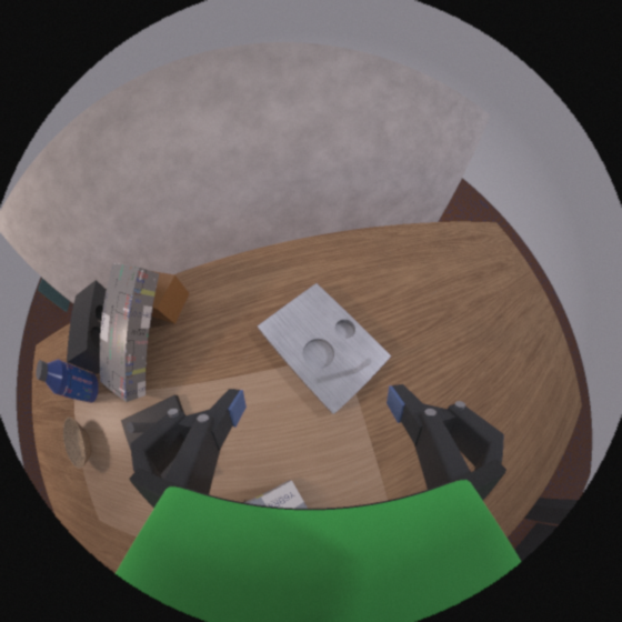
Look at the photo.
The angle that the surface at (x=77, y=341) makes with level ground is 0°.
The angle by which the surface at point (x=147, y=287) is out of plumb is 0°.
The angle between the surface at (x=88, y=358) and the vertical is 0°.
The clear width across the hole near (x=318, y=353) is 4 cm.
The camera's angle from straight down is 27°.
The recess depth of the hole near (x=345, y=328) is 1 cm.
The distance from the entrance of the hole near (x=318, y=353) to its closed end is 1 cm.
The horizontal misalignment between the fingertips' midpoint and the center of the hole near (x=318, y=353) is 6 cm.
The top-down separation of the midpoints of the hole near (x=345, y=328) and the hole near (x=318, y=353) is 5 cm.
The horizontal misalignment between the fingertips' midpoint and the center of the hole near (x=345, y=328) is 10 cm.
